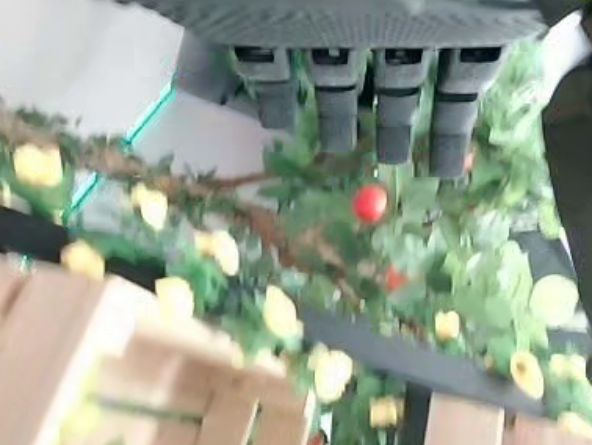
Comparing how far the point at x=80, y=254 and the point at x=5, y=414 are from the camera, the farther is the point at x=80, y=254.
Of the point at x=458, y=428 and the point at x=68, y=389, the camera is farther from the point at x=458, y=428.
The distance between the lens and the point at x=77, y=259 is 32.6 centimeters.
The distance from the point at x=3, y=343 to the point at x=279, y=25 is 27.6 centimeters.
